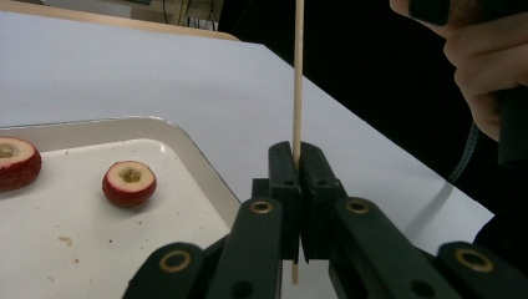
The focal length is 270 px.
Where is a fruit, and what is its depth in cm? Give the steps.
Location: (128, 181)
Edges: (129, 161), (129, 207)
Span in the image = 207 - 161 = 46 px
Physical span ~ 2.9 cm
Depth = focal length * physical span / span in the image = 270 * 2.9 / 46 = 17.0 cm
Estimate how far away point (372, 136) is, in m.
0.42
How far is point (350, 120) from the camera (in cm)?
43.9
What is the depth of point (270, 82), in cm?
43.2
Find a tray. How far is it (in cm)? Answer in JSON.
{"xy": [80, 242], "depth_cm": 14.0}
